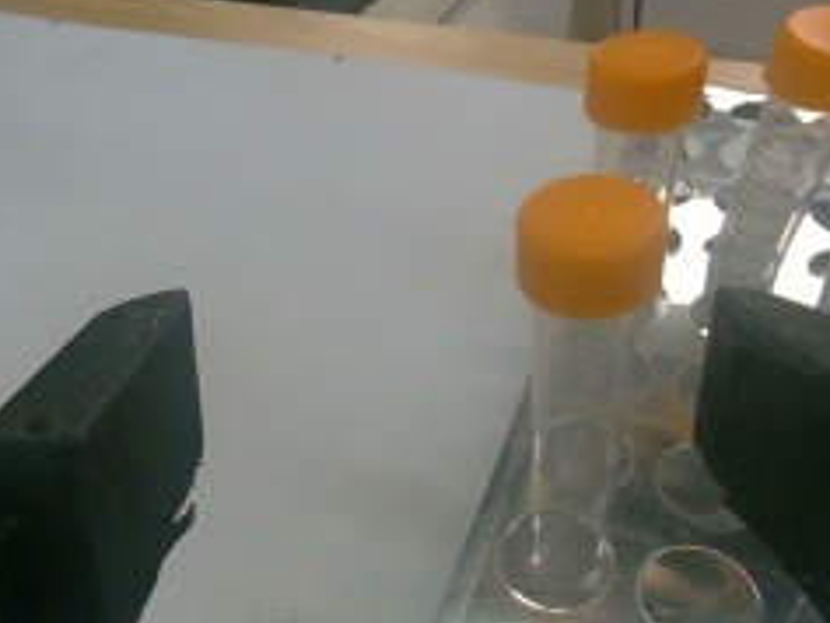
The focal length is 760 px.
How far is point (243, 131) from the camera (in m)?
0.378
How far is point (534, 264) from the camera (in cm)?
10.5
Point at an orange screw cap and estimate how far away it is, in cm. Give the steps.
Location: (646, 68)
Edges: (586, 82), (702, 82)
Apparent size = 702 − 586 = 116 px
Real size ≈ 2.0 cm
Depth = focal length × real size ÷ apparent size = 760 × 2.0 ÷ 116 = 13.1 cm
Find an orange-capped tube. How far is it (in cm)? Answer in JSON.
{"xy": [593, 218], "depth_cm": 10.3}
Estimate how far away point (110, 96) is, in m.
0.412
